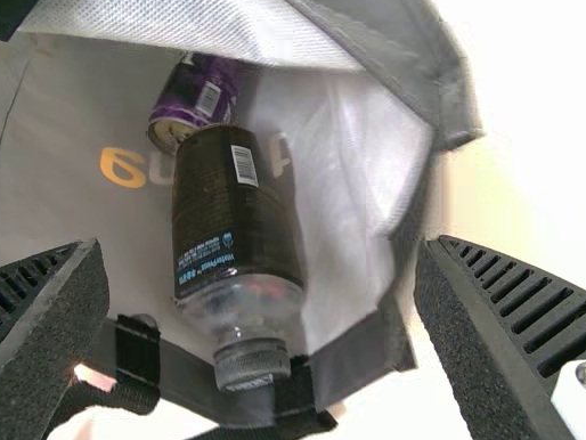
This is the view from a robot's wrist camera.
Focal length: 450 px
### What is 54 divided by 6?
54 divided by 6 is 9.

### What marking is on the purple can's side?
It has a barcode on a white patch.

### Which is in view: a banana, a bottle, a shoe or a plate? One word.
Bottle

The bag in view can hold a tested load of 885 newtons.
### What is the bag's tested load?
The bag's tested load is 885 newtons.

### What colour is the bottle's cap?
The bottle's cap is dark grey or black.

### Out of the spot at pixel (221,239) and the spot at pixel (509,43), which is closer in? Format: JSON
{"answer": "spot at pixel (221,239)"}

